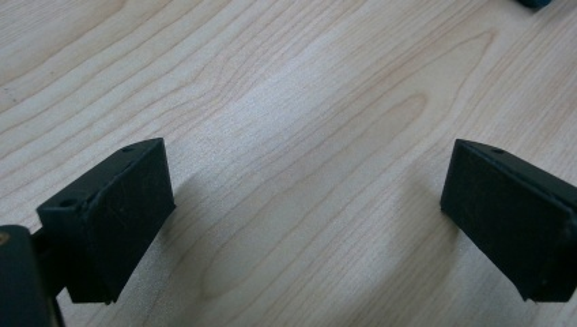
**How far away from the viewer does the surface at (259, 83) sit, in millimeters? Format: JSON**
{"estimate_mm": 115}

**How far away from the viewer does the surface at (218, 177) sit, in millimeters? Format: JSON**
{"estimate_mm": 100}

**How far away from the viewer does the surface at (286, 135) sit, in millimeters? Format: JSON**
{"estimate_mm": 106}

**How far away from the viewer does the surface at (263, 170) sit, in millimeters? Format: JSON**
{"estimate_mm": 101}

